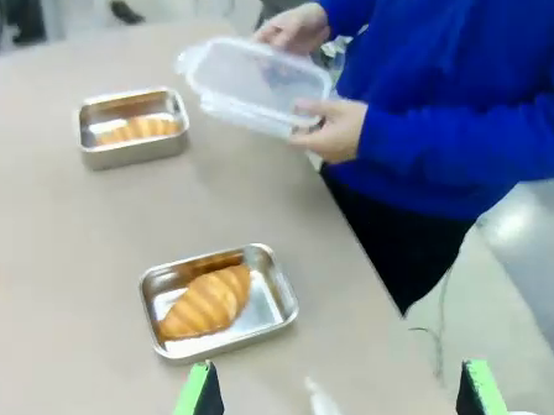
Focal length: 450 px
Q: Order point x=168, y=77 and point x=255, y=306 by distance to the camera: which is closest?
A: point x=255, y=306
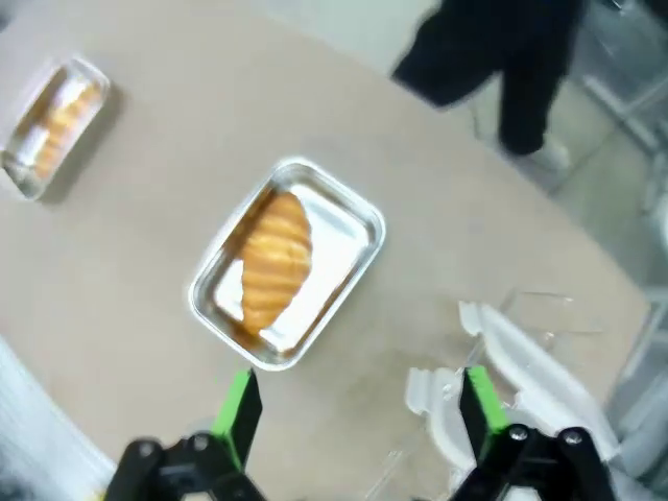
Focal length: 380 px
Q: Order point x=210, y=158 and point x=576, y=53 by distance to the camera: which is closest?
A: point x=210, y=158
